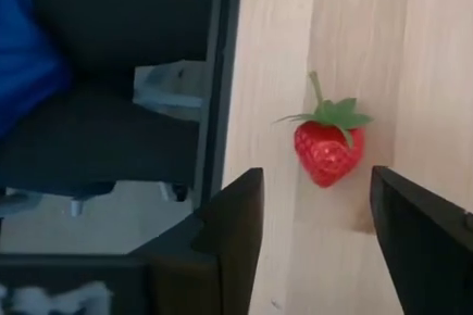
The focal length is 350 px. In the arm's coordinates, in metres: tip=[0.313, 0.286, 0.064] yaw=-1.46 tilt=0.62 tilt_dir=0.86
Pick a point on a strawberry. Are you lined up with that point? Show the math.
Strawberry: at (327, 150)
Where the gripper would land, going straight down: (352, 172)
Offset right in the picture: about -0.008 m
Offset up in the picture: about 0.009 m
Picture right, in the arm's axes = (cos(yaw), sin(yaw)) = (cos(-1.46), sin(-1.46)) = (0.111, -0.994)
Picture up, in the arm's axes = (-sin(yaw), cos(yaw)) = (0.994, 0.111)
Move = offset right * picture right + offset up * picture up = -0.008 * (0.111, -0.994) + 0.009 * (0.994, 0.111) = (0.008, 0.009) m
Goal = tip + move = (0.313, 0.286) + (0.008, 0.009) = (0.321, 0.295) m
Length of the move = sqrt(0.008^2 + 0.009^2) = 0.012 m
Lined up (within 0.02 m)? 0.012 < 0.02, so yes
